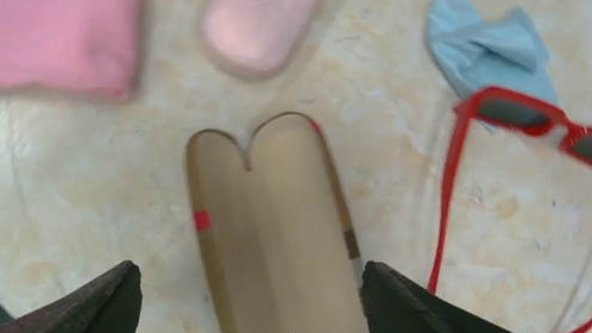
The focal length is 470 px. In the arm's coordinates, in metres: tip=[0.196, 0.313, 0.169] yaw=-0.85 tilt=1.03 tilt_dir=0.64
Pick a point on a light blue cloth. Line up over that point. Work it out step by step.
Light blue cloth: pixel (479, 54)
Where the gripper would land: (232, 274)
Offset right in the image ≈ 0.173 m
Offset up in the image ≈ 0.155 m
Image right, in the arm's axes = (cos(yaw), sin(yaw)) = (cos(-0.85), sin(-0.85)) = (0.660, -0.751)
Image up, in the arm's axes = (-sin(yaw), cos(yaw)) = (0.751, 0.660)
Move = offset right × image right + offset up × image up = 0.173 × (0.660, -0.751) + 0.155 × (0.751, 0.660) = (0.231, -0.028) m
Goal = tip + move = (0.196, 0.313) + (0.231, -0.028) = (0.427, 0.285) m
Length of the move = √(0.231² + (-0.028)²) = 0.233 m
Lined up to begin with (within 0.02 m)? 0.233 ≥ 0.02, so no
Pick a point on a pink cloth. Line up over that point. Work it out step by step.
Pink cloth: pixel (1, 1)
Where the gripper would land: (232, 274)
Offset right in the image ≈ -0.141 m
Offset up in the image ≈ 0.162 m
Image right, in the arm's axes = (cos(yaw), sin(yaw)) = (cos(-0.85), sin(-0.85)) = (0.660, -0.751)
Image up, in the arm's axes = (-sin(yaw), cos(yaw)) = (0.751, 0.660)
Move = offset right × image right + offset up × image up = -0.141 × (0.660, -0.751) + 0.162 × (0.751, 0.660) = (0.029, 0.213) m
Goal = tip + move = (0.196, 0.313) + (0.029, 0.213) = (0.225, 0.526) m
Length of the move = √(0.029² + 0.213²) = 0.215 m
Lined up to begin with (within 0.02 m)? 0.215 ≥ 0.02, so no
